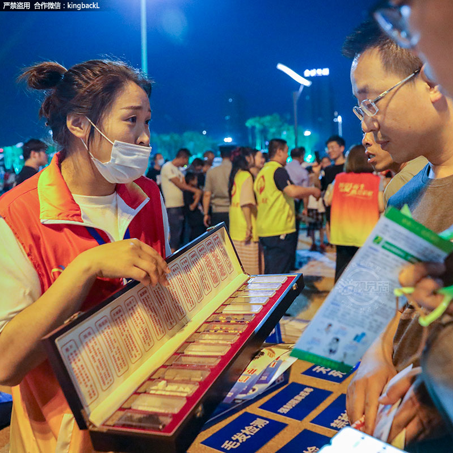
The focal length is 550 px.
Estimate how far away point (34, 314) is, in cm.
83.7
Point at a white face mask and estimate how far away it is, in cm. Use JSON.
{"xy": [122, 160], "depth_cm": 106.5}
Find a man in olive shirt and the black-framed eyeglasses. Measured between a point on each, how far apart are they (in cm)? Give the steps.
Man in olive shirt: at (436, 197), depth ≈ 88.4 cm
Black-framed eyeglasses: at (372, 103), depth ≈ 93.1 cm
Offset in the image plane ≈ 18.7 cm
Depth offset = 93.1 - 88.4 = 4.7 cm
Distance = √(offset in the image plane² + depth offset²) = √(18.7² + 4.7²) = 19.3 cm
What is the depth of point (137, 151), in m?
1.082
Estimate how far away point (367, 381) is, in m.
0.855
